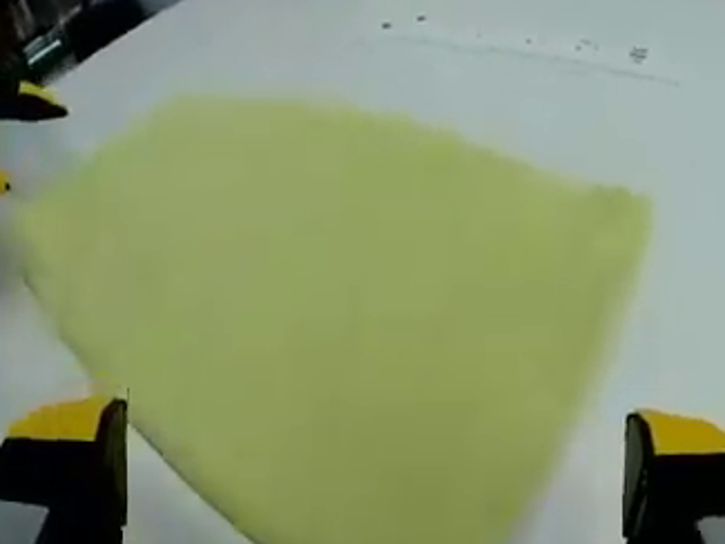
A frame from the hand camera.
The garment at (342, 308) is how far from pixel (235, 340) in inches? Number only. Answer: 1.9
Pixel (384, 83) is how far from pixel (297, 308) in inches? Number only. Answer: 7.9
Pixel (134, 3) is how far from pixel (300, 270) in inches? Number only. Answer: 98.5
Pixel (137, 195) is how far from pixel (529, 239) in inches? Number only. Answer: 9.6
If you measured from the camera, would pixel (137, 195) or the garment at (342, 308) be closer? Answer: garment at (342, 308)
Estimate the camera's range to pixel (529, 239). Answer in inches. Number only. Answer: 8.0
When you look at this photo, can you tell me which of the two, pixel (300, 270) or pixel (134, 3), is positioned farther away from the camera that took it? Answer: pixel (134, 3)
what depth is pixel (235, 340) at
Answer in inches. Number only. Answer: 7.9
